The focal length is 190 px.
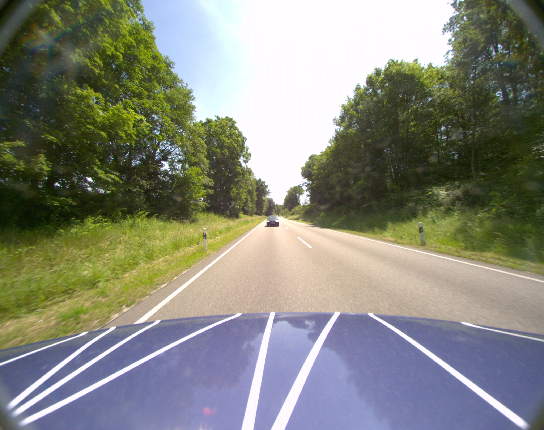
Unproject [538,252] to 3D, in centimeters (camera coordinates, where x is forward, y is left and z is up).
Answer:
(671, -931, -124)

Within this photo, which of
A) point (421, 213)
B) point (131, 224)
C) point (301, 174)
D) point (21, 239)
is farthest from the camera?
point (301, 174)

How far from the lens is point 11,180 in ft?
26.4

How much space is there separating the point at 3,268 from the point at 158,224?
9749 mm

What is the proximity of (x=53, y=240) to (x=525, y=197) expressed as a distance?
73.7 feet

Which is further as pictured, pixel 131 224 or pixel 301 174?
pixel 301 174

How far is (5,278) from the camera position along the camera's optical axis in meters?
4.72

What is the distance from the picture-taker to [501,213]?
1022 centimetres

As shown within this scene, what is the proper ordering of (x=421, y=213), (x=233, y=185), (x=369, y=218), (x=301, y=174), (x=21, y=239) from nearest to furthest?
(x=21, y=239) → (x=421, y=213) → (x=369, y=218) → (x=233, y=185) → (x=301, y=174)

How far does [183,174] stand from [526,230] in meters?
22.3

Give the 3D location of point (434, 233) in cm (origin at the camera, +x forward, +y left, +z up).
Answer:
(1116, -942, -96)

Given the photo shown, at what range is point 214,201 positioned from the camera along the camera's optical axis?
120 ft

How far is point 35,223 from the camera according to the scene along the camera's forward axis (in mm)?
7989

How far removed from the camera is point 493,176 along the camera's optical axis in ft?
53.0

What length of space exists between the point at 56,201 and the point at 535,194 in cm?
2243

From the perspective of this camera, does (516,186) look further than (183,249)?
Yes

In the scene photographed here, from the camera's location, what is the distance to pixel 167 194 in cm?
1858

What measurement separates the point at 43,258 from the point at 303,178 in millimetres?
66541

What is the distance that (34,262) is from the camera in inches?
218

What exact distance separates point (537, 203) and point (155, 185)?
25146 mm

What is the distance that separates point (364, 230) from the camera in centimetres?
1691

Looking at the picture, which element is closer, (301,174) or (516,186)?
(516,186)

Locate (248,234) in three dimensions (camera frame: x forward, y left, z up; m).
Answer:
(17.16, 2.19, -1.54)
